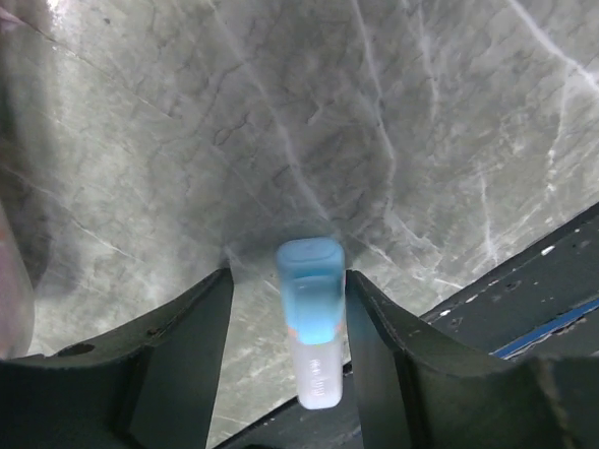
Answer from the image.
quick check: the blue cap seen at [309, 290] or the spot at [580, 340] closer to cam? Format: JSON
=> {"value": "blue cap seen at [309, 290]"}
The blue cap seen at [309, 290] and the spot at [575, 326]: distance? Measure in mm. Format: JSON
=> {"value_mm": 164}
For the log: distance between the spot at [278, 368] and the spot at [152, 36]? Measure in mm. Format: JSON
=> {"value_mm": 162}
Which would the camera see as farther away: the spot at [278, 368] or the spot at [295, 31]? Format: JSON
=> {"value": "spot at [278, 368]"}
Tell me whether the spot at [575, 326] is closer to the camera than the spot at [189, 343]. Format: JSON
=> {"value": false}
